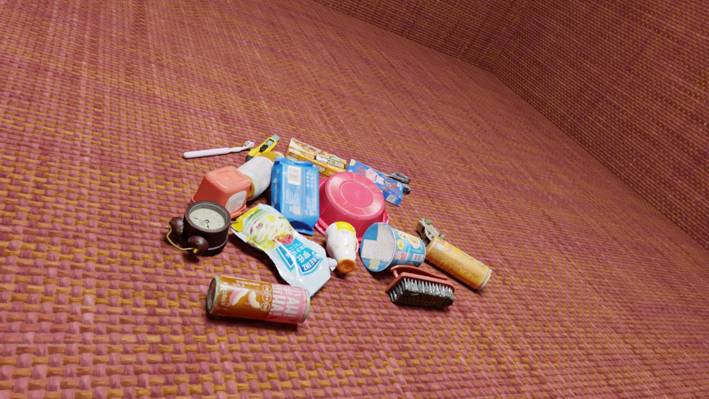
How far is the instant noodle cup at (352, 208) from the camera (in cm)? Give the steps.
Opposite edges: (317, 221), (388, 220)
Physical size ≈ 15.0 cm
Size in the image = sqrt((388 - 317)^2 + (221 - 220)^2) = 71 px
Focal length ≈ 510 px
Depth = focal length * physical size / size in the image = 510 * 15.0 / 71 = 107.7 cm
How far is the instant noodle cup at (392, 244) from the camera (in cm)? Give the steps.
Opposite edges: (359, 247), (425, 247)
Physical size ≈ 13.4 cm
Size in the image = 425 - 359 = 66 px
Depth = focal length * physical size / size in the image = 510 * 13.4 / 66 = 103.5 cm
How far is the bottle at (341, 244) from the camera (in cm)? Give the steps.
Opposite edges: (341, 221), (343, 273)
Physical size ≈ 10.0 cm
Size in the image = sqrt((343 - 341)^2 + (273 - 221)^2) = 52 px
Depth = focal length * physical size / size in the image = 510 * 10.0 / 52 = 98.1 cm
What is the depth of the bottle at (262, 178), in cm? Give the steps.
Opposite edges: (280, 152), (247, 200)
Physical size ≈ 12.1 cm
Size in the image = sqrt((280 - 247)^2 + (200 - 152)^2) = 58 px
Depth = focal length * physical size / size in the image = 510 * 12.1 / 58 = 106.4 cm
